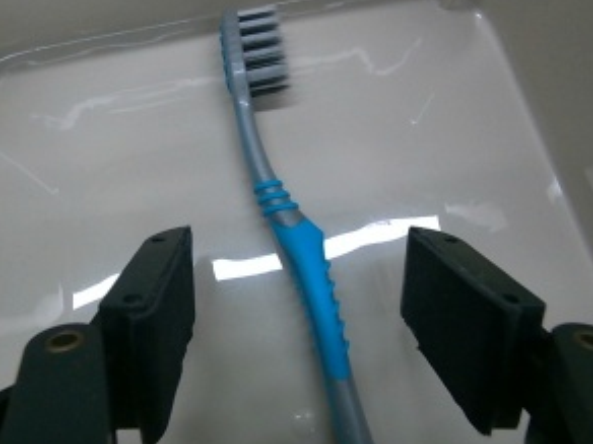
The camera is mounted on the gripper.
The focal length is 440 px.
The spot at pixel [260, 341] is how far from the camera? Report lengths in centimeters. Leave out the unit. 11.3
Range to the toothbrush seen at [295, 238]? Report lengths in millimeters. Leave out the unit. 109
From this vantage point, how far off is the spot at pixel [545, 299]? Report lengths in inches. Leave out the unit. 4.8
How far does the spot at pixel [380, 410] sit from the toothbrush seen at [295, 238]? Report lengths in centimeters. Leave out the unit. 4.8
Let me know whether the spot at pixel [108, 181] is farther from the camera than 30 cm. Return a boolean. false
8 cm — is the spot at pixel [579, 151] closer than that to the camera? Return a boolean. false
